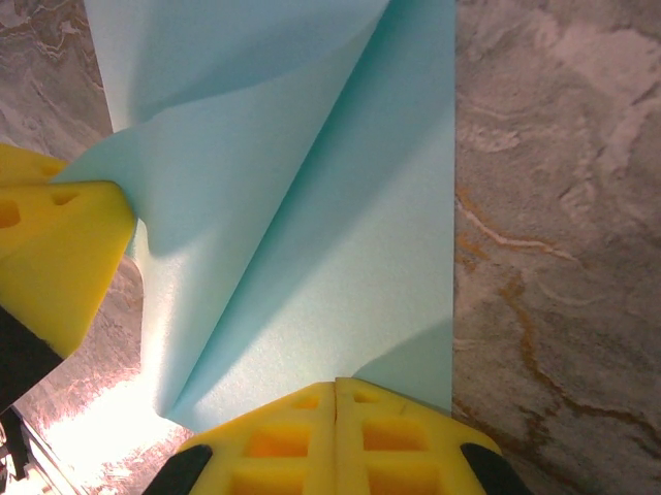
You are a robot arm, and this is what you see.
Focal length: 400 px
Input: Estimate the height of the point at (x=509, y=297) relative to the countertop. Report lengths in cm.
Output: 0.0
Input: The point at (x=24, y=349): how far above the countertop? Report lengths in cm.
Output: 4.3
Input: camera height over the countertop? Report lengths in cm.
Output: 6.6
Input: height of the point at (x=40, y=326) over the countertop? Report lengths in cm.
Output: 4.0
